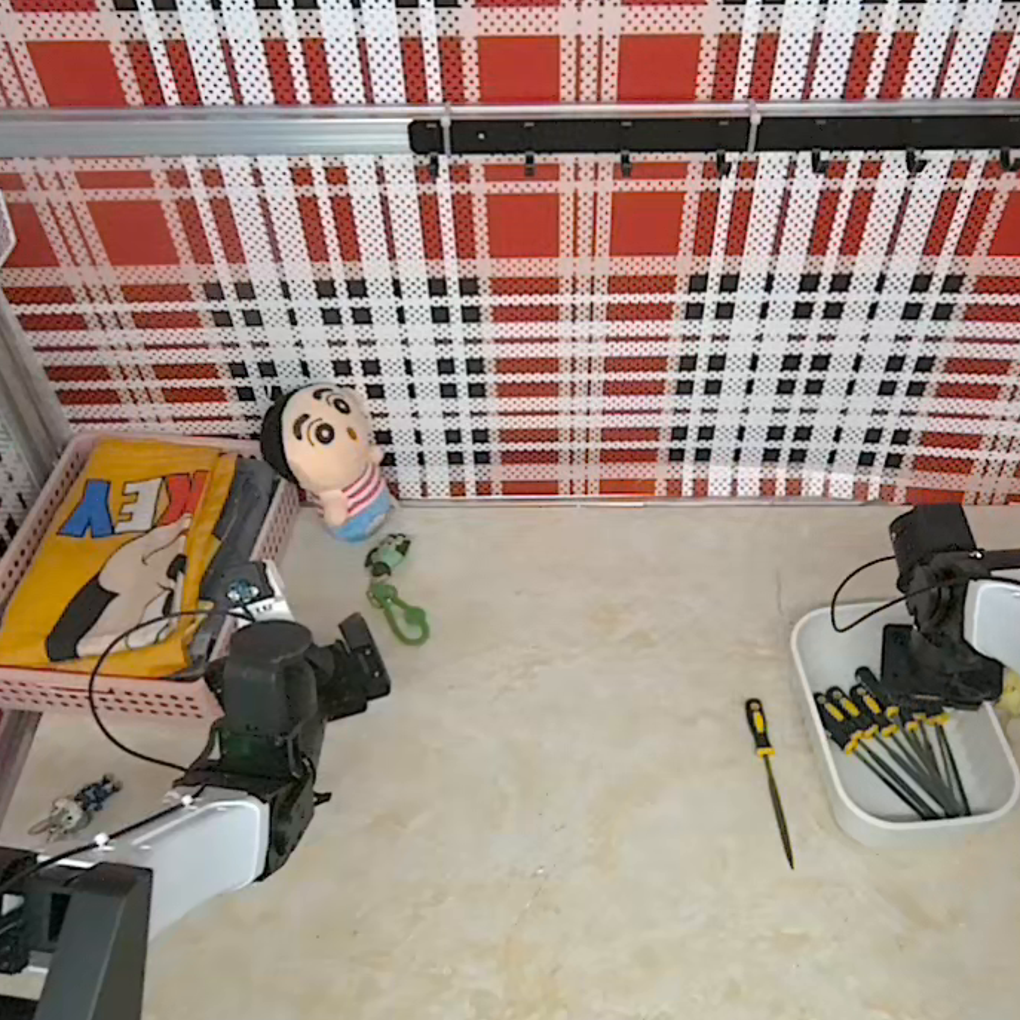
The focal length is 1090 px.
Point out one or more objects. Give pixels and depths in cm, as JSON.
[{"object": "green keychain toy", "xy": [410, 622], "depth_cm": 114.0}, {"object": "cartoon boy plush doll", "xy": [327, 440], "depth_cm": 110.4}]
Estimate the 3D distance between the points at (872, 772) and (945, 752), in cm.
7.3
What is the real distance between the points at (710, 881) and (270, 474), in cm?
62.1
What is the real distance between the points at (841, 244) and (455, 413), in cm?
43.8
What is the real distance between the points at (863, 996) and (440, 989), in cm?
34.6
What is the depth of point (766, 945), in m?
0.918
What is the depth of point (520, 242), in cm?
103.4
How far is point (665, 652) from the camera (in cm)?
112.8
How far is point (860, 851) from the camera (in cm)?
96.9
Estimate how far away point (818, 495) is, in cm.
128.4
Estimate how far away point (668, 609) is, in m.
1.159
